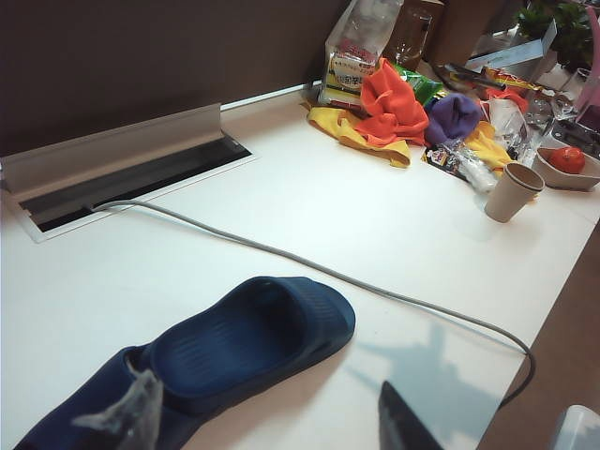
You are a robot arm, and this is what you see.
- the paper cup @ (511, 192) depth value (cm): 79.8
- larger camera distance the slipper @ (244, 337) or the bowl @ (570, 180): bowl
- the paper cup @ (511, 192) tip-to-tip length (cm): 11.5
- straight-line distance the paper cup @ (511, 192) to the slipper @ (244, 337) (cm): 58.8
